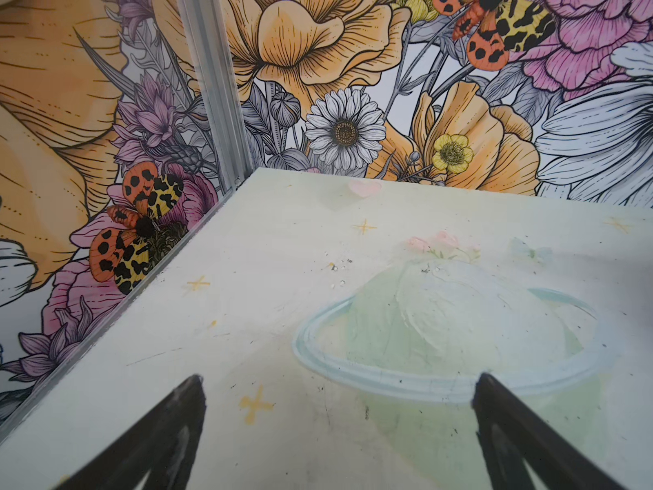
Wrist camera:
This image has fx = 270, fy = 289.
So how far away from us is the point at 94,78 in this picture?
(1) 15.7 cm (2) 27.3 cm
2

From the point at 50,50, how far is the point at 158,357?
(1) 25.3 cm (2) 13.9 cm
1

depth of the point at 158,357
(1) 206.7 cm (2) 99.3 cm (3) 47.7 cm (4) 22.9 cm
4

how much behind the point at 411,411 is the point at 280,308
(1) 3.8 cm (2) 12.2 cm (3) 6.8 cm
3

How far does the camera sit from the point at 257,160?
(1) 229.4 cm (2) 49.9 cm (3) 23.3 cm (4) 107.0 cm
2

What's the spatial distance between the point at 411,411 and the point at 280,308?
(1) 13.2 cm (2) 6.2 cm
1

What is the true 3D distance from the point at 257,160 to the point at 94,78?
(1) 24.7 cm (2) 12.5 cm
1

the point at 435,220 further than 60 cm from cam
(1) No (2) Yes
1

